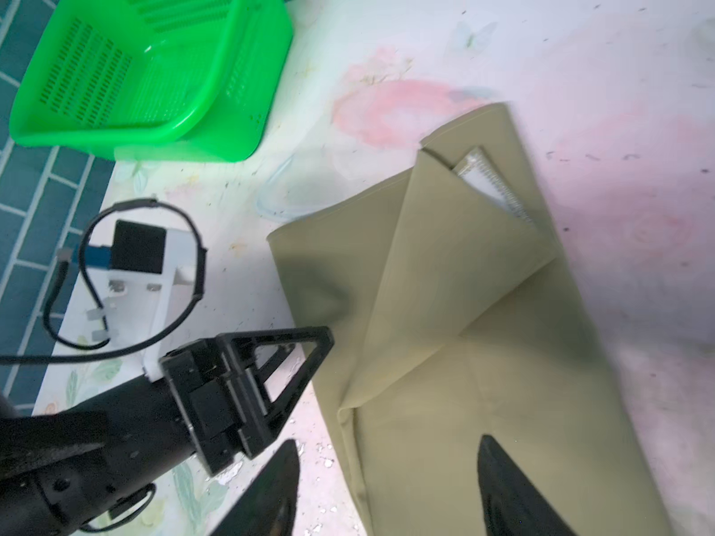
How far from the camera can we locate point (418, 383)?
240 mm

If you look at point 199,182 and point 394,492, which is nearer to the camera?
point 394,492

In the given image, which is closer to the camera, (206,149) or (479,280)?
(479,280)

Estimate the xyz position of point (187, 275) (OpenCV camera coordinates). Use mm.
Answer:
(-104, 5, 196)

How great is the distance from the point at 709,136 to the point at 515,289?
173 millimetres

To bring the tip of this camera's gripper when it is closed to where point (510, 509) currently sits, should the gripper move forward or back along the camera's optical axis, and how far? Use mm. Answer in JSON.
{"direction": "back", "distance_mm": 28}

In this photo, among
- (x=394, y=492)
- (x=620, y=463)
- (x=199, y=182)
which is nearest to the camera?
(x=620, y=463)

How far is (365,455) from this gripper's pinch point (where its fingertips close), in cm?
17.3

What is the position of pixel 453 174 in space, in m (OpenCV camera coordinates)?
(0.085, -0.075, 0.259)

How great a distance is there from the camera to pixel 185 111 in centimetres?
28.5

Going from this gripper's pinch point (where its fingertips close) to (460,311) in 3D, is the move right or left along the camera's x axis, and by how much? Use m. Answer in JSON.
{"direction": "right", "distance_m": 0.074}

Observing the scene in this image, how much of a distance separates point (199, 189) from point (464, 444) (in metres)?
0.408

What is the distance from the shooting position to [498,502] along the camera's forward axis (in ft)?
0.236

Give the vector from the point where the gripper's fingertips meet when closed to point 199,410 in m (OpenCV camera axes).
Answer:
(-0.092, 0.018, 0.072)

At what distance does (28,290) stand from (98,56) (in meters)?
0.337

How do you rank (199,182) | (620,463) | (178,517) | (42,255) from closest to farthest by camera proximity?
1. (620,463)
2. (178,517)
3. (199,182)
4. (42,255)

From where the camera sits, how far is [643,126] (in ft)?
0.727

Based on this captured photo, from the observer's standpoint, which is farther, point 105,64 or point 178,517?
point 105,64

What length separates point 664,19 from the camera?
23.4cm

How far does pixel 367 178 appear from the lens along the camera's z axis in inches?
12.28

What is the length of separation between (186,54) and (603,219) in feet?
1.939

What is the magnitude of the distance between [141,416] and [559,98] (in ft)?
1.218

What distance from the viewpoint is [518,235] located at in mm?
222

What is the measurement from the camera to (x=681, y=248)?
193 millimetres

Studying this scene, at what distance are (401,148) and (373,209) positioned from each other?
6.5 centimetres

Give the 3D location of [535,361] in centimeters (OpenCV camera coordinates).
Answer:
(13.2, 6.4, 21.0)

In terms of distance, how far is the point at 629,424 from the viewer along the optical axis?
0.593 ft
